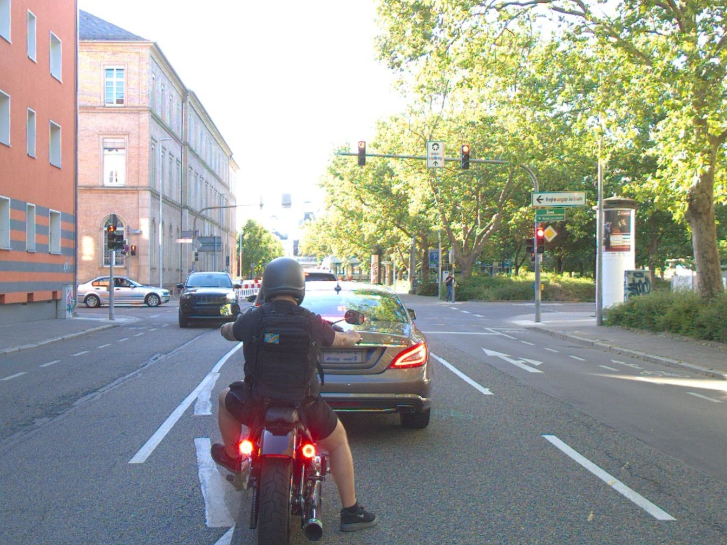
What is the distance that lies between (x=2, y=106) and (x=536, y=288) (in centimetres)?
3412

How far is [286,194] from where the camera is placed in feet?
170

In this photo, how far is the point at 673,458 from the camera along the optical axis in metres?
7.74

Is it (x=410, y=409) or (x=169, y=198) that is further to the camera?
(x=169, y=198)

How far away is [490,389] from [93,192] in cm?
3956

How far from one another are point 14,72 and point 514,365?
55.2ft

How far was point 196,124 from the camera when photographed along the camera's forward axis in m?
65.6

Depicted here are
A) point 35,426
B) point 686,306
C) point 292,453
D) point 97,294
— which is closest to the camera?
point 292,453

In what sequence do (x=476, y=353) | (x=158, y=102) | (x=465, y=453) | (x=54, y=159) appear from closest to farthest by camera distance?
(x=465, y=453), (x=476, y=353), (x=54, y=159), (x=158, y=102)

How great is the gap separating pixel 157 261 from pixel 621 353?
36.1 meters

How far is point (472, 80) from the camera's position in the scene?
933 inches

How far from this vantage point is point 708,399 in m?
11.6

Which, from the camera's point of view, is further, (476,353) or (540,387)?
(476,353)

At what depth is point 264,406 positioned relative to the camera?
492 cm

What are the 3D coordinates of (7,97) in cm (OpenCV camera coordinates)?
(-985, -463, 2383)

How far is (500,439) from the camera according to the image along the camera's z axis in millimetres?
8408

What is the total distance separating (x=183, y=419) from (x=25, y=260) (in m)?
18.0

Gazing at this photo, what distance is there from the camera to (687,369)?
15.9 metres

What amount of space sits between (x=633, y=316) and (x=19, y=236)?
57.7 feet

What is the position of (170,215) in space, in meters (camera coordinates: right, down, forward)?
(-12.26, -3.42, 54.91)

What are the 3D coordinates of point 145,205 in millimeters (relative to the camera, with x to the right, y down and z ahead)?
(-11996, -3509, 47639)

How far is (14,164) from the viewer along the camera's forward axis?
2433 cm

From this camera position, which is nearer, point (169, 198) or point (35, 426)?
point (35, 426)
